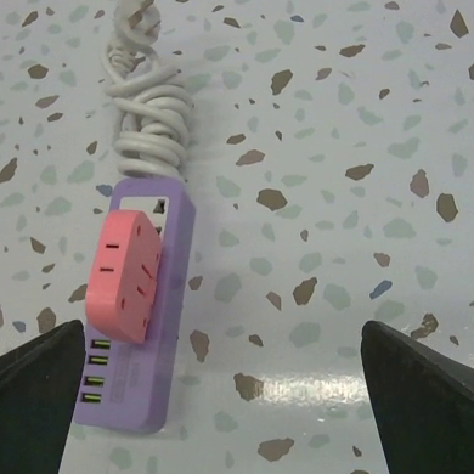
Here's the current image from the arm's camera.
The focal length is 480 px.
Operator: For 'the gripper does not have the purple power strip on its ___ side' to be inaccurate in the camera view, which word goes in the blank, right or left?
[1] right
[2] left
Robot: [2] left
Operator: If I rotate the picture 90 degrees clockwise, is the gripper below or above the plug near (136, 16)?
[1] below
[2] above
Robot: [1] below
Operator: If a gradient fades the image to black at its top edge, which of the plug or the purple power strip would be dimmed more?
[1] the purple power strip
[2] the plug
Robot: [2] the plug
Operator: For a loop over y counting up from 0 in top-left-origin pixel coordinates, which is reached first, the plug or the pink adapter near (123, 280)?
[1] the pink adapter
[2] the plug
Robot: [2] the plug
